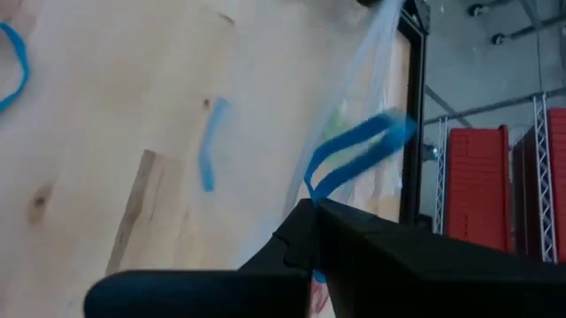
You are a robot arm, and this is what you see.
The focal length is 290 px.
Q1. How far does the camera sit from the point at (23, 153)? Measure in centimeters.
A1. ~18.5 cm.

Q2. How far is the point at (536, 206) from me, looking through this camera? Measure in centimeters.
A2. ~95.0 cm.

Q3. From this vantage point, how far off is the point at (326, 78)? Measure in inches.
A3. ~14.4 in.

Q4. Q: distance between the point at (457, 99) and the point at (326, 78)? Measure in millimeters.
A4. ~2492 mm.

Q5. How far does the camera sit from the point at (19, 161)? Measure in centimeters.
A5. ~18.4 cm.

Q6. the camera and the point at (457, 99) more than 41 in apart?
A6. Yes.

